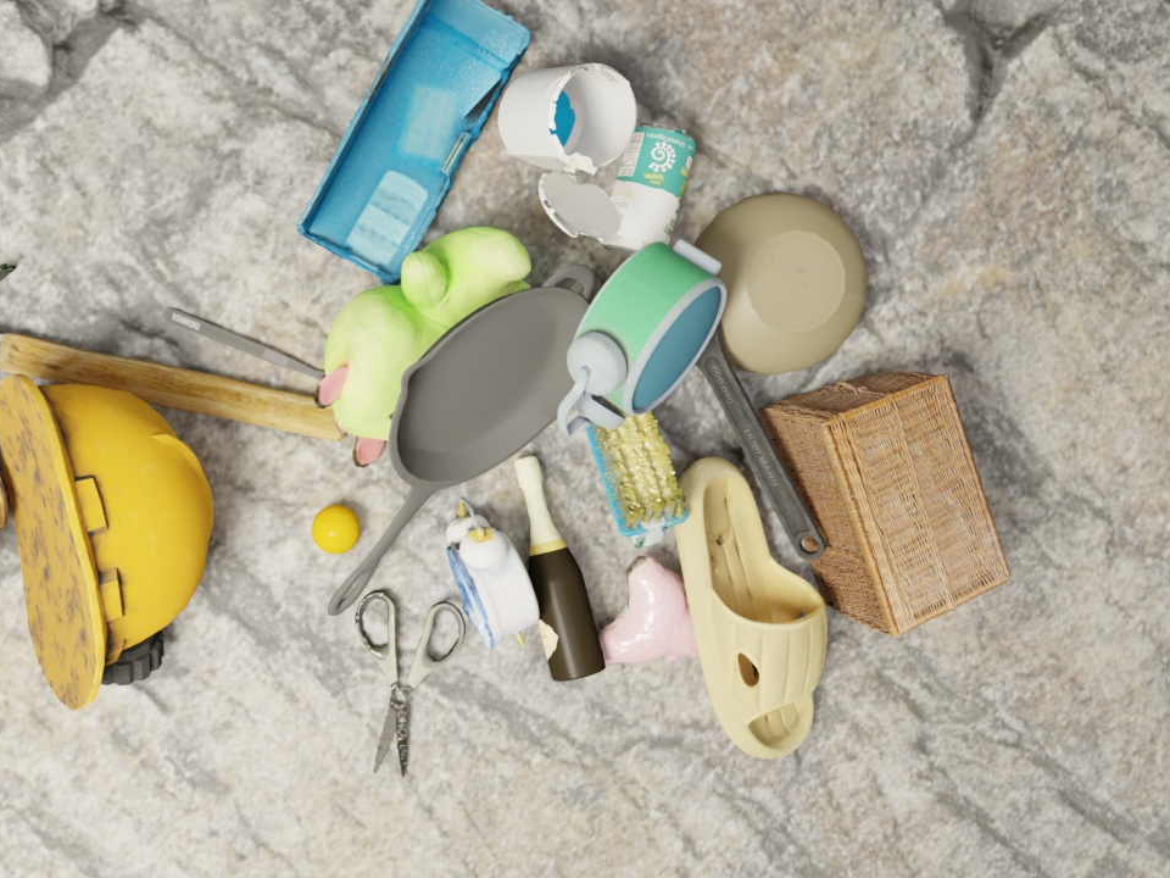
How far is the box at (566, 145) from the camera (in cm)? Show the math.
Opposite edges: (572, 65), (572, 238)
Physical span parallel to the image plane ≈ 13.0 cm
Span in pixels = 238 − 65 = 173 px
Focal length ≈ 1120 px
Distance from the camera = focal length × physical span ÷ span in pixels = 1120 × 13.0 ÷ 173 = 84.2 cm
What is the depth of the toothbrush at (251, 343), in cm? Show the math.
Opposite edges: (165, 311), (324, 376)
Physical span parallel to the image plane ≈ 14.0 cm
Span in pixels = √((324 − 165)² + (376 − 311)²) = 172 px
Distance from the camera = focal length × physical span ÷ span in pixels = 1120 × 14.0 ÷ 172 = 91.2 cm
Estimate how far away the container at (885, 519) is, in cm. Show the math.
Opposite edges: (842, 380), (922, 623)
Physical span parallel to the image plane ≈ 20.8 cm
Span in pixels = √((922 − 842)² + (623 − 380)²) = 256 px
Distance from the camera = focal length × physical span ÷ span in pixels = 1120 × 20.8 ÷ 256 = 91.0 cm
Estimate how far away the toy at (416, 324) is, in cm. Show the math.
Opposite edges: (510, 233), (337, 427)
Physical span parallel to the image plane ≈ 20.2 cm
Span in pixels = √((510 − 337)² + (427 − 233)²) = 260 px
Distance from the camera = focal length × physical span ÷ span in pixels = 1120 × 20.2 ÷ 260 = 87.0 cm
